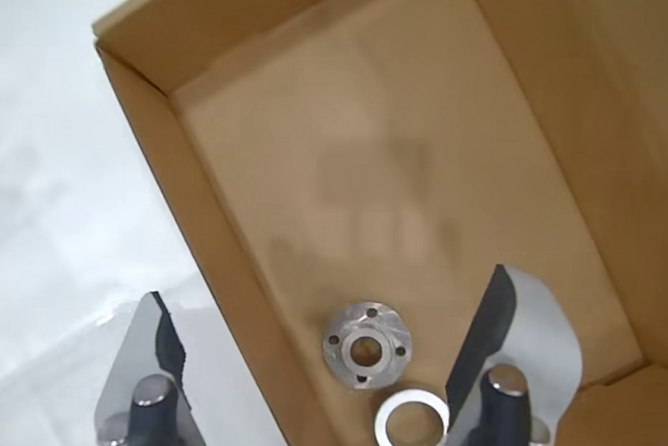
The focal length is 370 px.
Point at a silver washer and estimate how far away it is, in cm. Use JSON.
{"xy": [367, 343], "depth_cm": 22.5}
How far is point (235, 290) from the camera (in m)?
0.196
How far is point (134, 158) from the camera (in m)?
0.241
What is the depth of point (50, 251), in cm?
24.9
